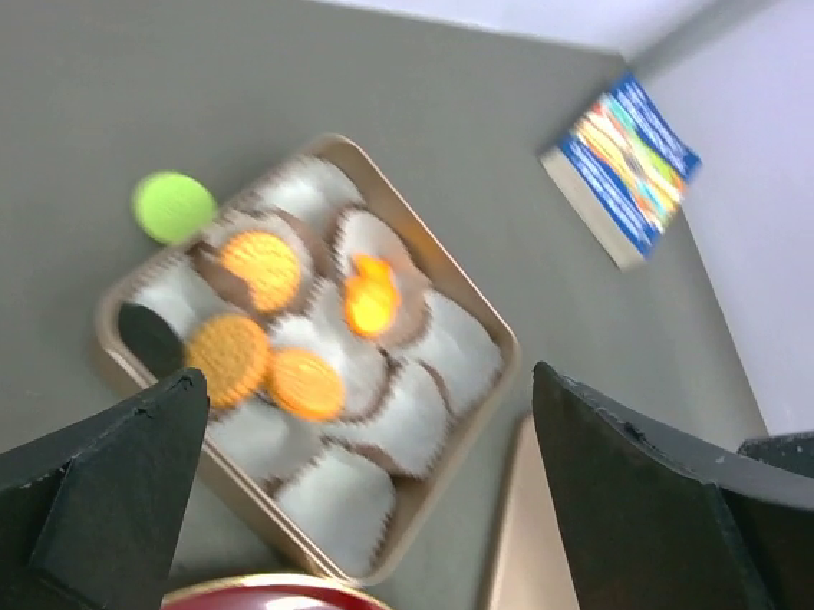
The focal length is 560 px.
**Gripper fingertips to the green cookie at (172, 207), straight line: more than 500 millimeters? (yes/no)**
No.

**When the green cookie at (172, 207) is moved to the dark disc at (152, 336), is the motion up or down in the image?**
down

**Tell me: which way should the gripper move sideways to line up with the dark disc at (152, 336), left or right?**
left

